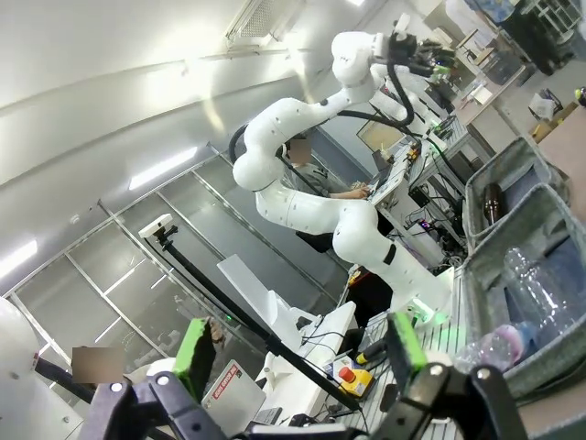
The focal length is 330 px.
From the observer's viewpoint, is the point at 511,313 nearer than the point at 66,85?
Yes

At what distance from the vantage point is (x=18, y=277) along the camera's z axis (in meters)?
2.047

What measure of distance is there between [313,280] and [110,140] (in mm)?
2798

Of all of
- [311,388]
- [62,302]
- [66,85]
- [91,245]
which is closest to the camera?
[311,388]

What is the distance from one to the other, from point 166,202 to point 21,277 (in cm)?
171.9

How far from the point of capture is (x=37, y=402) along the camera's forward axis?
0.314 m

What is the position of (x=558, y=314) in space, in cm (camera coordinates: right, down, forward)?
(38.1, 12.6, 34.4)

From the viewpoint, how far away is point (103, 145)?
92.08 inches

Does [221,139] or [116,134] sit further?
[221,139]

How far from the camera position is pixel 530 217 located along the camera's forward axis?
46.0 cm

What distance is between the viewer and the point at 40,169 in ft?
6.025

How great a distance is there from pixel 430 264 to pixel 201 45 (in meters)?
2.648

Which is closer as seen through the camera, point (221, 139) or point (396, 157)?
point (396, 157)

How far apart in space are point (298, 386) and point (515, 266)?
33.97 inches

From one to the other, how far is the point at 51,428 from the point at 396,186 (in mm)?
2424

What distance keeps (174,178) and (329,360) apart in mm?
3045

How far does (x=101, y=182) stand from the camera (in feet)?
8.555

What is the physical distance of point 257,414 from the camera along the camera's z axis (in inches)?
41.62

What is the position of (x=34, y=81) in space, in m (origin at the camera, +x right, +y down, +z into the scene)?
(-1.442, -0.812, 1.276)

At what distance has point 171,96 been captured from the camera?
104.06 inches

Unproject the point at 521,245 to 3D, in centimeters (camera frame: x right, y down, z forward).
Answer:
(41.2, 3.3, 48.9)

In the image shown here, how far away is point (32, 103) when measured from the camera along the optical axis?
4.509 feet

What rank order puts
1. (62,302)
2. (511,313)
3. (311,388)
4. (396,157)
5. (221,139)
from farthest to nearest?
(221,139)
(396,157)
(62,302)
(311,388)
(511,313)
